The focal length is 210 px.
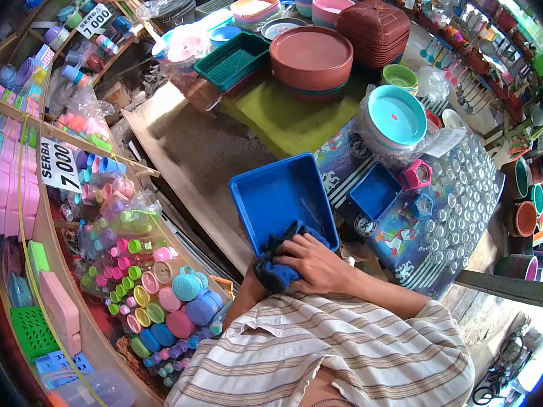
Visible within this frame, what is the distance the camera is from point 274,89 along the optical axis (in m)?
1.044

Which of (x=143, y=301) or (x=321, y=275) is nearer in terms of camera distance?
(x=321, y=275)

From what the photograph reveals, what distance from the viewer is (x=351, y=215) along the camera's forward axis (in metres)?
0.952

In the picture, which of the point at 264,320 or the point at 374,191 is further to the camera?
the point at 374,191

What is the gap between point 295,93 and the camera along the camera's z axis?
101.9 centimetres

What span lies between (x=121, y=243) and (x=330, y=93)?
125.3cm

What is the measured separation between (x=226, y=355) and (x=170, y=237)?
0.722 m

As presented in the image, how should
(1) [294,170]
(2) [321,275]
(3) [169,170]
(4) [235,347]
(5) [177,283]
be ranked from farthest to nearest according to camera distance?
(3) [169,170] > (5) [177,283] > (1) [294,170] > (2) [321,275] > (4) [235,347]

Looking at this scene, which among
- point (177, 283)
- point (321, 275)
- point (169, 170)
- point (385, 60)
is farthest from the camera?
point (169, 170)

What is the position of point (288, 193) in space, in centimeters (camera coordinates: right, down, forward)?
(3.4, -2.0, 41.5)

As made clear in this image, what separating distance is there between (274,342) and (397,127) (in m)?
0.909

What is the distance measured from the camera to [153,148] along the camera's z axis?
1516mm

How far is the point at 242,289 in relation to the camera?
0.450m

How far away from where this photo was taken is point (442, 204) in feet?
2.893

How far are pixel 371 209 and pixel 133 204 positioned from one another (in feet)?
3.303

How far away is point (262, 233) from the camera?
0.401 meters

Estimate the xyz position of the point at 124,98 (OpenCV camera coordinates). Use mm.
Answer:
(-1829, -1285, 1862)

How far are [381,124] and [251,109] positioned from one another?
0.653 m

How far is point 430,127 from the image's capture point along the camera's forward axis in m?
0.780

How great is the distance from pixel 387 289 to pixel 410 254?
708 millimetres

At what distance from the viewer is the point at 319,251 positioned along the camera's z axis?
37.1 cm

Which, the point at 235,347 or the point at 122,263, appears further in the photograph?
the point at 122,263

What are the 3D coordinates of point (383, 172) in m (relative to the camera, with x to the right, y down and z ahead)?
(0.529, -0.141, 0.881)
